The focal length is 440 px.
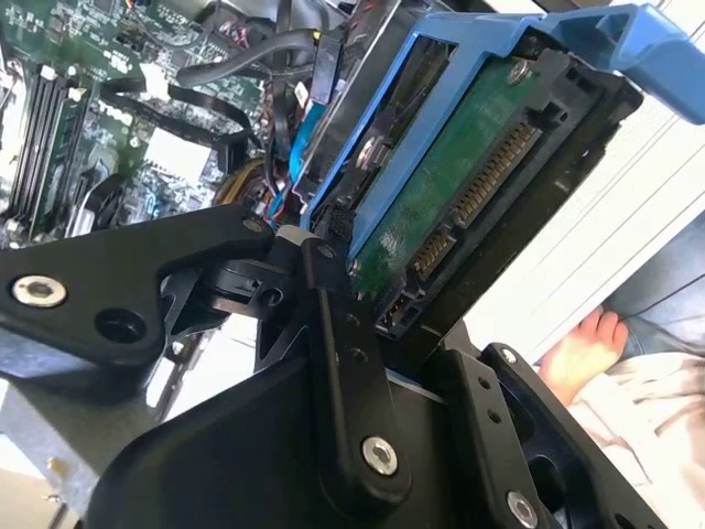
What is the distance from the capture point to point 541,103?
8.3 centimetres

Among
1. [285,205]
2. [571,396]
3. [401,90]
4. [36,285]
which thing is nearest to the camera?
[36,285]

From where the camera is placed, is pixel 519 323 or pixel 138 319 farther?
pixel 519 323

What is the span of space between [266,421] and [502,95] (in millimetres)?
81

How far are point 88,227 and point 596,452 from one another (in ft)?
1.12

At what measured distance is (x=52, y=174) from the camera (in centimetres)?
34.4

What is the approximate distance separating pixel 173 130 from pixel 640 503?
20.0cm

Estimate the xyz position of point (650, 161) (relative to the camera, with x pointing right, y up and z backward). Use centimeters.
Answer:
(27.0, 9.2, -38.9)

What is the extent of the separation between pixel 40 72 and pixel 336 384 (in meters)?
0.36

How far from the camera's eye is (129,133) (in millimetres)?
350

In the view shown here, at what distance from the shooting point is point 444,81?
0.12 m

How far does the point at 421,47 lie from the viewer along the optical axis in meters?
0.15

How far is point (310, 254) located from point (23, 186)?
0.37m

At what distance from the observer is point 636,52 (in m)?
0.07

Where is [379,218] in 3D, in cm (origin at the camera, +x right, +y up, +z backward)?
(0.8, 1.3, -12.4)

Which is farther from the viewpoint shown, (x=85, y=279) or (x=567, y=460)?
(x=567, y=460)

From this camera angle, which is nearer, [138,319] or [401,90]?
[138,319]

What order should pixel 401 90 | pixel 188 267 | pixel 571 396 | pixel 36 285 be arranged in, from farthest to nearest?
pixel 571 396, pixel 401 90, pixel 188 267, pixel 36 285

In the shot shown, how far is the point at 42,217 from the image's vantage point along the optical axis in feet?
1.19

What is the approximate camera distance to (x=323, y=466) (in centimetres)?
6.4

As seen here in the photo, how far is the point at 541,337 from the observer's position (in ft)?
1.64

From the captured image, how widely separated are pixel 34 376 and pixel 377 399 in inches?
2.04

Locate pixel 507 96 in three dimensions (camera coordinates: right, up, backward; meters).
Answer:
(0.033, 0.036, -0.093)
